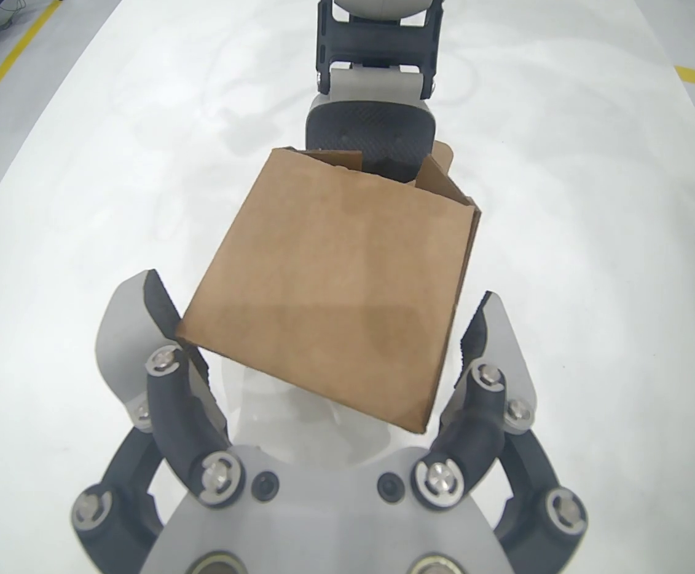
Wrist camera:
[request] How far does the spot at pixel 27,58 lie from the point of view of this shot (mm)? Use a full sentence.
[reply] Measured from the camera, the spot at pixel 27,58 is 1166 mm away.
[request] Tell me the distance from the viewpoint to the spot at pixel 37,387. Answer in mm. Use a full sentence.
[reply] The distance between the lens and the spot at pixel 37,387 is 153 mm.
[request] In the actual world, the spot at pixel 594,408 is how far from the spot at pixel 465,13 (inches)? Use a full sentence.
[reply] A straight line from the spot at pixel 594,408 to the spot at pixel 465,13 would be 14.1 in long.
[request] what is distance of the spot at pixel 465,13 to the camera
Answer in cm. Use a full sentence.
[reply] In this image, the depth of the spot at pixel 465,13 is roughly 27.6 cm.
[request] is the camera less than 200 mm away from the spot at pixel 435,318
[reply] Yep
